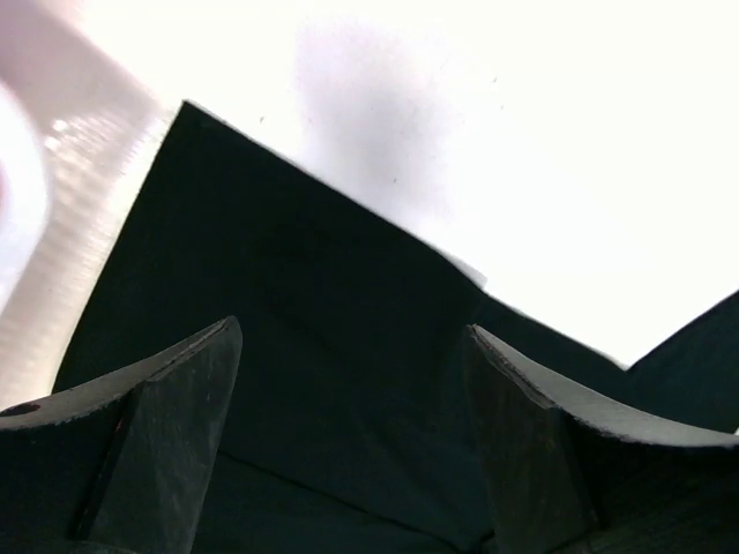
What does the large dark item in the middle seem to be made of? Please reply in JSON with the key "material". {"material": "fabric"}
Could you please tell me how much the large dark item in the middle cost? I'm sorry, but I can't tell its price from the photo.
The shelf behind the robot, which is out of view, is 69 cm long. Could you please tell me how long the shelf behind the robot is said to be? It's 69 cm long.
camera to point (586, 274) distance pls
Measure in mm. Depth: 335 millimeters.
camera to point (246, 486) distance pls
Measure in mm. It's 372 millimeters away.
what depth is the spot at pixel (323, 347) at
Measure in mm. 316 millimeters.
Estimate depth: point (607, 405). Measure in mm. 84 millimeters.
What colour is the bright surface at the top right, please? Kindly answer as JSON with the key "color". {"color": "white"}
